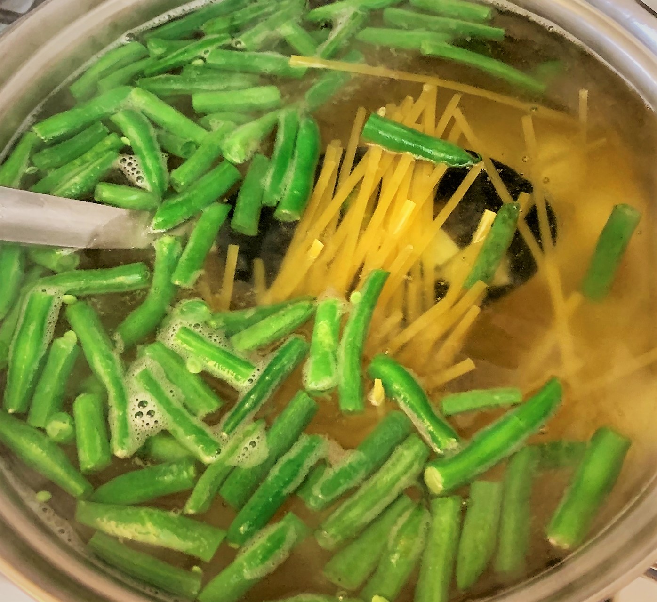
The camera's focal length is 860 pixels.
The green bean at column 104, row 373 appears at a camera distance of 27.7cm.
Along the camera's viewing axis, pixel column 126, row 96 is 31.6cm out.
From the look of it, pixel column 38, row 493 is 27.3cm from the camera.
